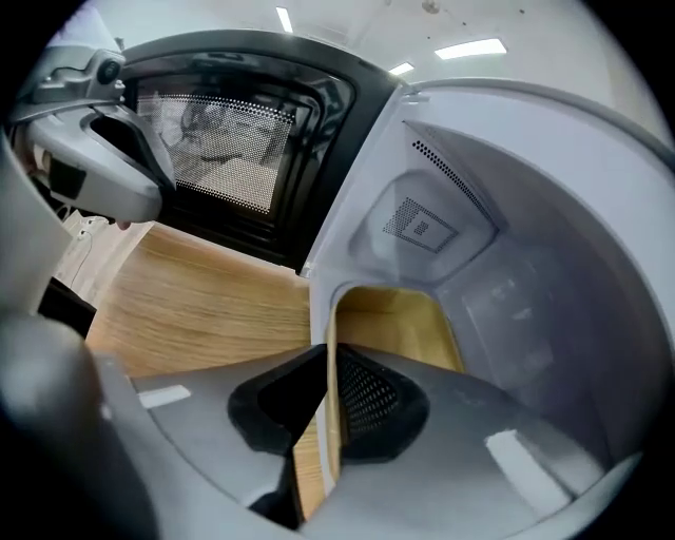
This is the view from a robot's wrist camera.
i need the depth for the surface at (364, 179)
(in meters) Leave out the unit. 0.128
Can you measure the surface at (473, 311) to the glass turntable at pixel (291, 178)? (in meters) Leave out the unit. Not in view.
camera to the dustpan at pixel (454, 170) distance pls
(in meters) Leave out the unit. No dustpan visible.
Give a pixel on the tan container, and its distance along the optical axis in meters. (392, 325), 0.144 m
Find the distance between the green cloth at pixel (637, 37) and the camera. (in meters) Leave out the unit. Not in this picture.
What's the distance to the surface at (251, 160) from the camera position? (in meters) Leave out the unit. 0.131
